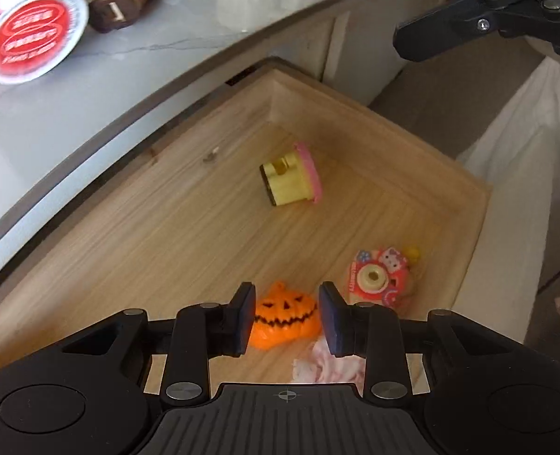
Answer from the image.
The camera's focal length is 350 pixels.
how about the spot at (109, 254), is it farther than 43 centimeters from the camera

No.

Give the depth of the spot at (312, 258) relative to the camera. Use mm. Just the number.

279

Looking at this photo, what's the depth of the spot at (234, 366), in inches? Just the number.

9.2

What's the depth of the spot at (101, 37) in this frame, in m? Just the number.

0.144

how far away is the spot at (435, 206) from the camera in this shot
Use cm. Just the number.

29.6

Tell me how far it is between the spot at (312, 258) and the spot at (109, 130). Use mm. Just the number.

194

